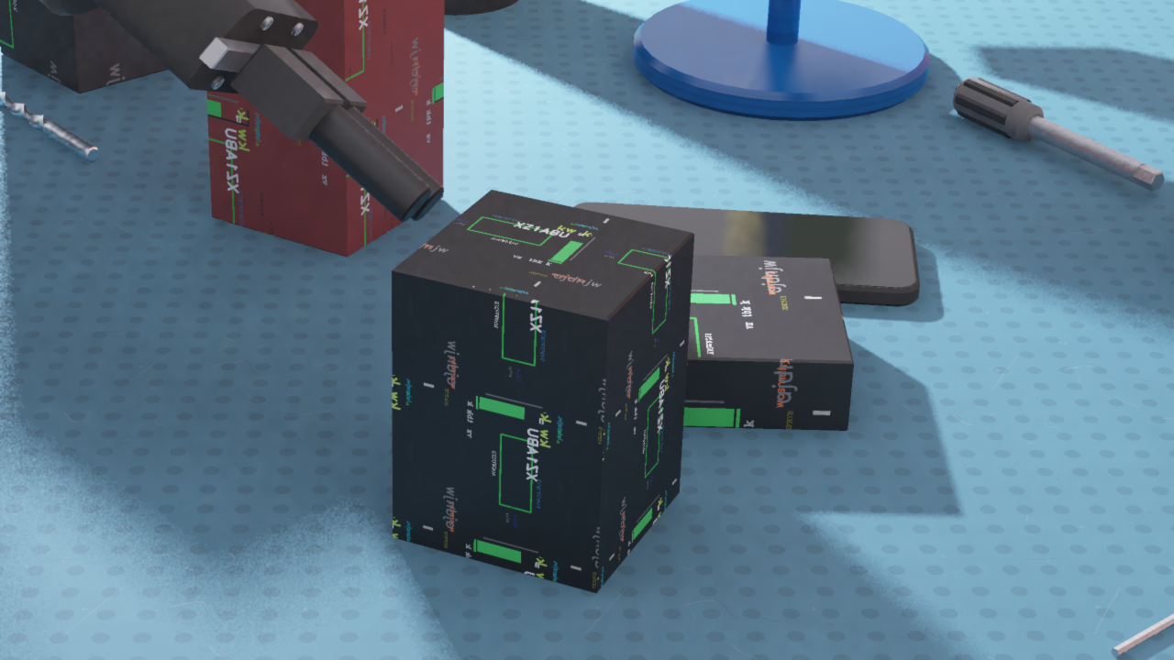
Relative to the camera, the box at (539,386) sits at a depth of 75.2 cm.
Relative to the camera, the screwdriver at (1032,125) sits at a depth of 110.9 cm.
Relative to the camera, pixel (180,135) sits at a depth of 109.7 cm.
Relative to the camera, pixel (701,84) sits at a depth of 114.0 cm.
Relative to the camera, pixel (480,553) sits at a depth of 78.9 cm.
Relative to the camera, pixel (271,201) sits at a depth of 99.8 cm.
